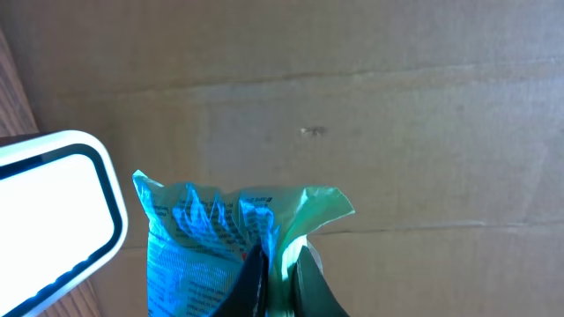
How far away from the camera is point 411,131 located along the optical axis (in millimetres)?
235

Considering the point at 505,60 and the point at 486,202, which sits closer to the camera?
the point at 505,60

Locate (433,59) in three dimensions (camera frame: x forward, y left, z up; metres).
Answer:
(0.218, -0.118, 0.075)

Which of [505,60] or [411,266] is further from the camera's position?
[411,266]

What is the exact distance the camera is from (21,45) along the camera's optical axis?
224 mm

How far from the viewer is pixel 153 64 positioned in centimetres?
23.1

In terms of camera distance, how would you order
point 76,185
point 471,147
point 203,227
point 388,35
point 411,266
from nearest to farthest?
1. point 203,227
2. point 76,185
3. point 388,35
4. point 471,147
5. point 411,266

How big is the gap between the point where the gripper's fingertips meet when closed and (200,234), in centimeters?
3.5

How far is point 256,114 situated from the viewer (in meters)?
0.24

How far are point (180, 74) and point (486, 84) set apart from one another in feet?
0.80

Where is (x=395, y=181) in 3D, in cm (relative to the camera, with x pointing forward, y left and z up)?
(24.8, -10.1, -2.2)

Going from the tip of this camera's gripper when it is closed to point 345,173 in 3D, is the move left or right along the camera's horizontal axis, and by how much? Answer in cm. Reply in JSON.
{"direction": "right", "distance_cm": 5.7}

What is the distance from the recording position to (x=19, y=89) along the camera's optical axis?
0.22 m

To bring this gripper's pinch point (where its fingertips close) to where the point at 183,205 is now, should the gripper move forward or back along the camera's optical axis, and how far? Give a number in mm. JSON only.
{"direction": "forward", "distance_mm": 20}

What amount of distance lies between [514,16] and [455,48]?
4.4 cm

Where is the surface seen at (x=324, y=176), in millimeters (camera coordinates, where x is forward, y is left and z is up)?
(250, -40, -17)

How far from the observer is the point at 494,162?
0.24m

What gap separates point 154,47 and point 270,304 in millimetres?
219

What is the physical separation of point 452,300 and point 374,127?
0.20 meters

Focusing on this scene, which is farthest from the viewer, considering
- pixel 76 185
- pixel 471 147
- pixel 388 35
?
pixel 471 147

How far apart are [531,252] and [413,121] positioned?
17.5 cm

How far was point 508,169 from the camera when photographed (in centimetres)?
24.0

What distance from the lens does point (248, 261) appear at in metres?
0.08

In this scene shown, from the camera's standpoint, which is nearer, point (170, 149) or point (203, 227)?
point (203, 227)

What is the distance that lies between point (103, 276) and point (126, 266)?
28 mm

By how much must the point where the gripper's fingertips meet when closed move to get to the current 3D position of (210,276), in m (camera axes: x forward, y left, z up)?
(0.013, 0.026, -0.011)

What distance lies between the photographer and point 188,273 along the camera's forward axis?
0.11 metres
